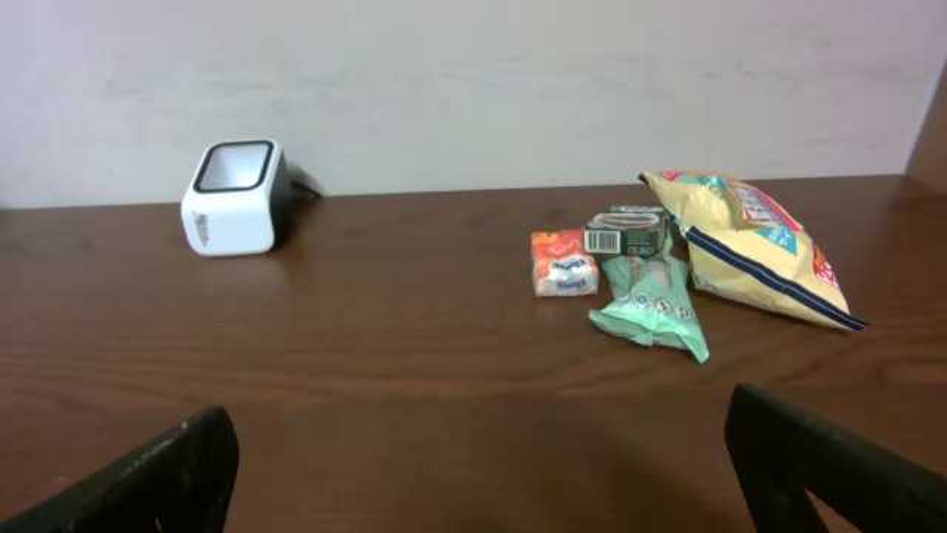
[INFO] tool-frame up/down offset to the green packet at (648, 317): down by 10.3 cm
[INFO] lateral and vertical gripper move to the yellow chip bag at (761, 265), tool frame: right by 21.1 cm; down by 7.4 cm
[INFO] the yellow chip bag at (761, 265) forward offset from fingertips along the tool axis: 24.6 cm
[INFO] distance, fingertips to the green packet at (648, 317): 27.4 cm
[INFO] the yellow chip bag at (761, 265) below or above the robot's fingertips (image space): above
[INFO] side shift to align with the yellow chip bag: right by 21.1 cm
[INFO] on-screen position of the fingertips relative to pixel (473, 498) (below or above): above
